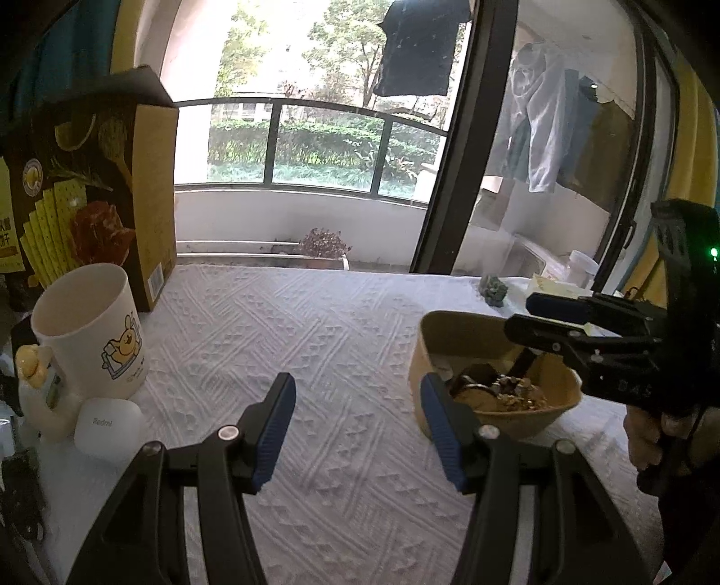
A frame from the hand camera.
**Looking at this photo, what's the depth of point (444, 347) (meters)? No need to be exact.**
0.26 meters

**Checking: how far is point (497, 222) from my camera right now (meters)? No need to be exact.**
2.04 meters

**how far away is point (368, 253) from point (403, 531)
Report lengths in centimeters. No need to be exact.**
198 centimeters

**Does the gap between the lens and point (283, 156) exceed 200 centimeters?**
no

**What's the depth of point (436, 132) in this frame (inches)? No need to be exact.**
67 inches

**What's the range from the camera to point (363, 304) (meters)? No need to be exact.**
0.34 meters

